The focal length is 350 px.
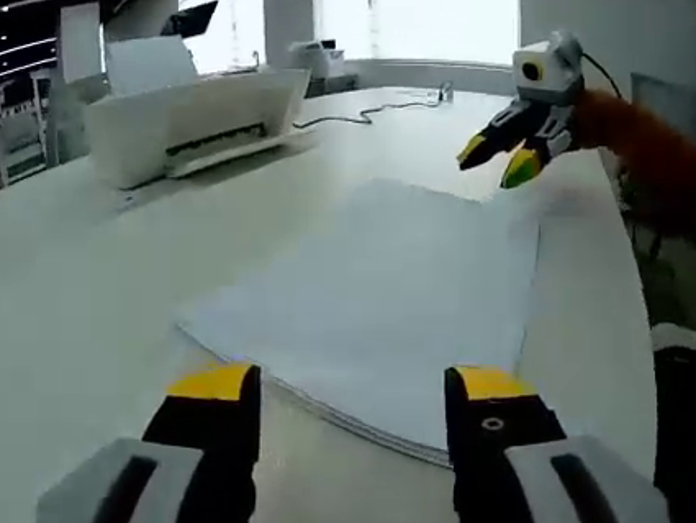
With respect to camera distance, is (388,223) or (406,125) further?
(406,125)

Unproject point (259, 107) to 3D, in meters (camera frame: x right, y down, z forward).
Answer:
(-0.175, -0.297, 0.611)

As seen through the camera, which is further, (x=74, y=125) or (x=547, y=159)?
(x=74, y=125)

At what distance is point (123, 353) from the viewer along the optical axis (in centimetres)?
18.9

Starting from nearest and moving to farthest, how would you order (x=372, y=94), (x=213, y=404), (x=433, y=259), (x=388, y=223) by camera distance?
(x=213, y=404) → (x=433, y=259) → (x=388, y=223) → (x=372, y=94)

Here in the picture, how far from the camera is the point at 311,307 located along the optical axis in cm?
23.6

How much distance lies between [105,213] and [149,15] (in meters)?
5.456

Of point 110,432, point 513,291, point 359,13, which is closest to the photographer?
point 110,432

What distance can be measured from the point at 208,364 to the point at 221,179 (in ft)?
1.179

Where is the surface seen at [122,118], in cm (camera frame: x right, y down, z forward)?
(-31.5, -18.4, 37.0)

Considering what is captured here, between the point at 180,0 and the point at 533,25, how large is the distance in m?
4.258

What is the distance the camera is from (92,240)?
32.3cm

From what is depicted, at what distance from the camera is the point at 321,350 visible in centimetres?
20.2

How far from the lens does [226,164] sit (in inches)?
21.69

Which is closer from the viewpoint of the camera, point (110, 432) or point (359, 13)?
point (110, 432)

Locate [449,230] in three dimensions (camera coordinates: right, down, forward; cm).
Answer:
(9.8, -2.8, 32.3)

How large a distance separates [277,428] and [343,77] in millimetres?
2660

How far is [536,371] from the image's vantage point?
173 millimetres

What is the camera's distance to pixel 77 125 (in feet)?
3.011

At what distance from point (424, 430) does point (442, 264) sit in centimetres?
15.2

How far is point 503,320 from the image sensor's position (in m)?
0.213

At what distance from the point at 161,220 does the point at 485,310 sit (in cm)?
35.2

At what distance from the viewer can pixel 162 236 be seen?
32.8 centimetres
